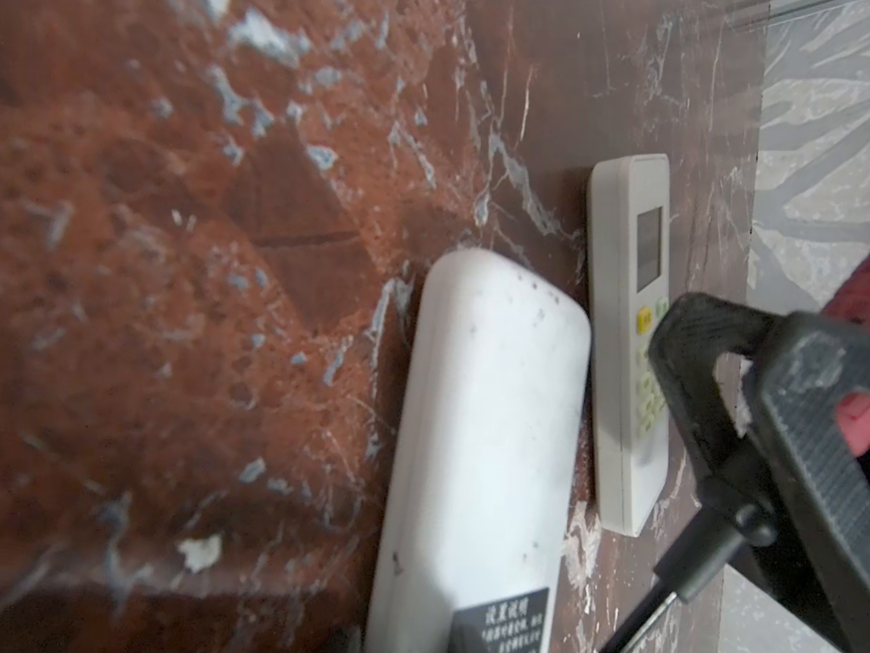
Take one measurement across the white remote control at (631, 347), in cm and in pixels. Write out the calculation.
Physical size: about 12.7 cm
Endpoints: (628, 157), (634, 535)
Size in pixels = sqrt((634 - 628)^2 + (535 - 157)^2) = 378 px
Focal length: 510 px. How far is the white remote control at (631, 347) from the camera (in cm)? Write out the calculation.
Depth = focal length * physical size / size in pixels = 510 * 12.7 / 378 = 17.1 cm
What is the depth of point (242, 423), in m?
0.08
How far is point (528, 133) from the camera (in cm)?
14.3
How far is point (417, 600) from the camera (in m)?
0.09
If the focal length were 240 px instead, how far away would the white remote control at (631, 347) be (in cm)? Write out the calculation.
Depth = focal length * physical size / size in pixels = 240 * 12.7 / 378 = 8.1 cm
